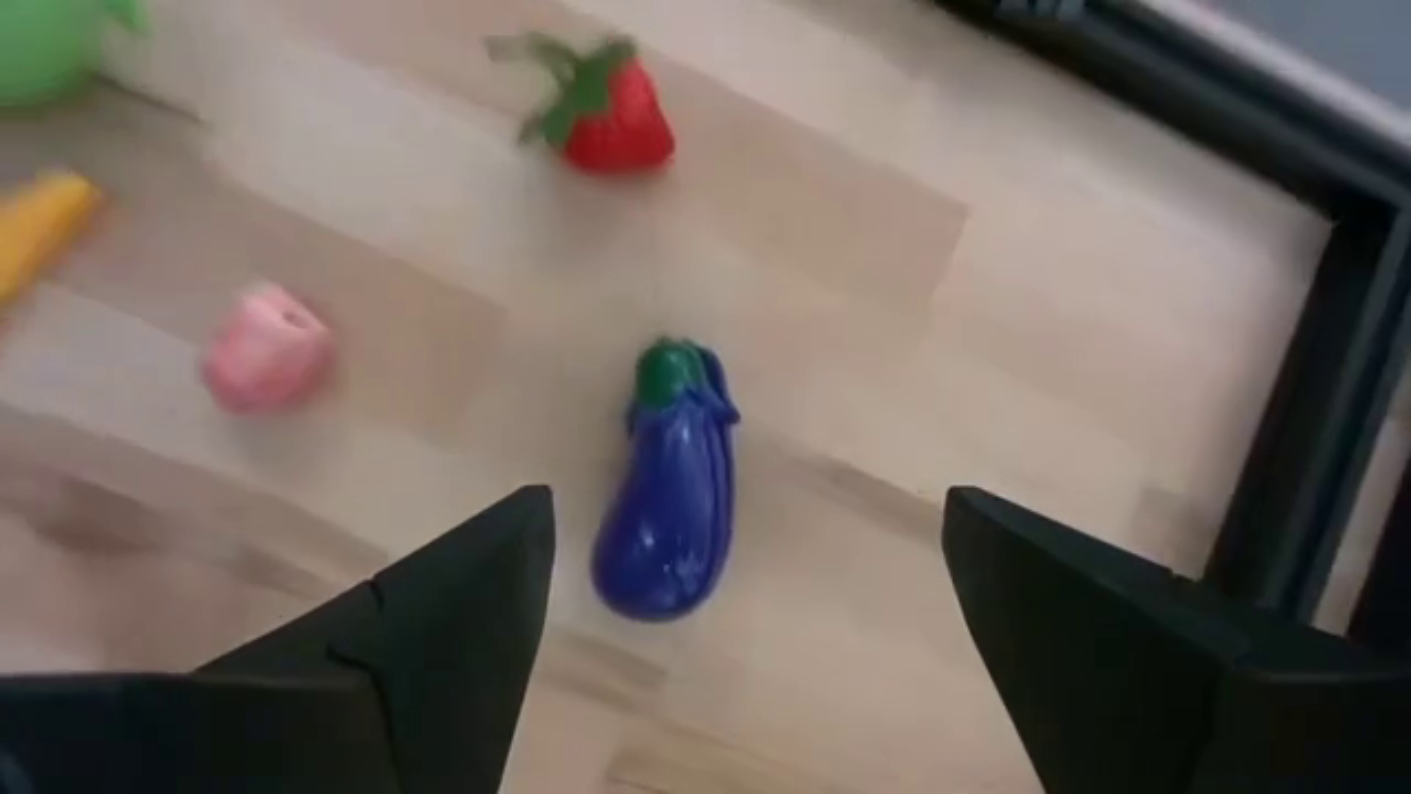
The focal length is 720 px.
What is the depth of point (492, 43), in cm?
20.0
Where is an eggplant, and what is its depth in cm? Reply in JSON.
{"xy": [671, 506], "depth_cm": 17.9}
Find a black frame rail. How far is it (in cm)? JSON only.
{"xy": [1301, 420], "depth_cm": 21.7}
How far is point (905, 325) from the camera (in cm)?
20.9
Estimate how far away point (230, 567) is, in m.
0.187
